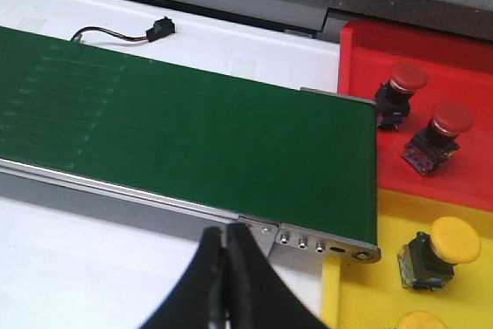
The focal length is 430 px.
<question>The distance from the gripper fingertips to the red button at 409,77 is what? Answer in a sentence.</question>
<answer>From the end effector fingertips to the red button at 409,77 it is 38.4 cm.</answer>
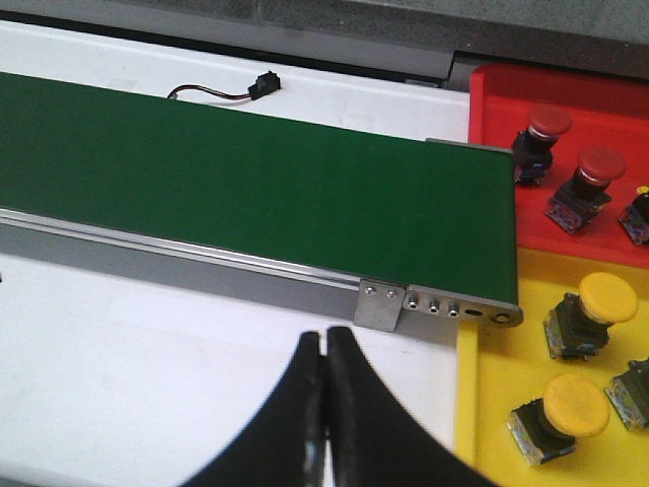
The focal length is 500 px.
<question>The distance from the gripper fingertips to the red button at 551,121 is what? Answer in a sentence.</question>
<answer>From the end effector fingertips to the red button at 551,121 it is 40.7 cm.</answer>
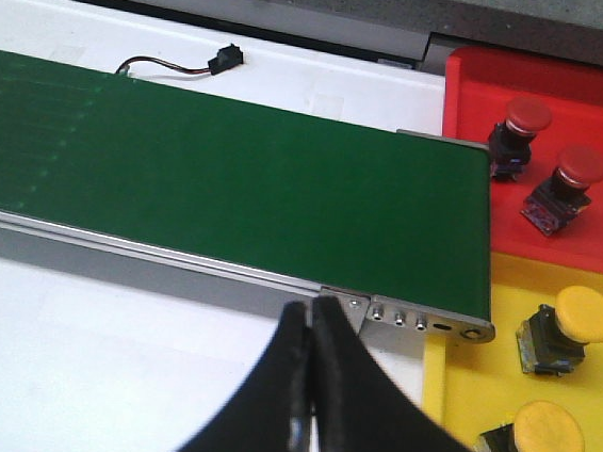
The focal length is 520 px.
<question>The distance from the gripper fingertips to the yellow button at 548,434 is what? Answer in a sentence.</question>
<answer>From the end effector fingertips to the yellow button at 548,434 it is 23.5 cm.</answer>
